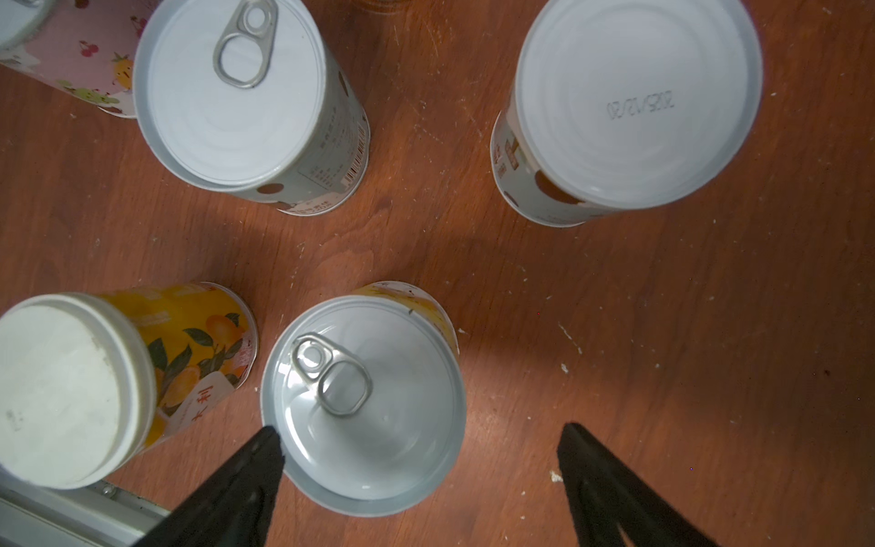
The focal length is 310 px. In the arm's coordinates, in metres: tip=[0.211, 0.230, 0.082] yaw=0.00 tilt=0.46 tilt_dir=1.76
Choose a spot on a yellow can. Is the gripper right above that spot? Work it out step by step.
Yellow can: at (365, 402)
Spot straight below the gripper: (419, 418)
Error right in the picture ≈ -0.020 m
Error up in the picture ≈ 0.004 m
Picture right, in the arm's axes = (cos(yaw), sin(yaw)) = (cos(0.00), sin(0.00)) = (1.000, 0.000)
Picture up, in the arm's axes = (-sin(yaw), cos(yaw)) = (0.000, 1.000)
Move = error right · picture right + error up · picture up = -0.020 · (1.000, 0.000) + 0.004 · (0.000, 1.000) = (-0.020, 0.004) m
Target = tip + move = (0.211, 0.230) + (-0.020, 0.004) = (0.191, 0.234) m
Length of the move = √((-0.020)² + 0.004²) = 0.02040 m
Lined up (within 0.02 m)? 0.02040 ≥ 0.02, so no
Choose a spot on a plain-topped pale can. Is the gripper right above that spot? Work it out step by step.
Plain-topped pale can: at (634, 103)
Spot straight below the gripper: (419, 418)
Error right in the picture ≈ 0.071 m
Error up in the picture ≈ 0.100 m
Picture right, in the arm's axes = (cos(yaw), sin(yaw)) = (cos(0.00), sin(0.00)) = (1.000, 0.000)
Picture up, in the arm's axes = (-sin(yaw), cos(yaw)) = (0.000, 1.000)
Move = error right · picture right + error up · picture up = 0.071 · (1.000, 0.000) + 0.100 · (0.000, 1.000) = (0.071, 0.100) m
Target = tip + move = (0.211, 0.230) + (0.071, 0.100) = (0.282, 0.330) m
Length of the move = √(0.071² + 0.100²) = 0.123 m
Lined up (within 0.02 m)? 0.123 ≥ 0.02, so no
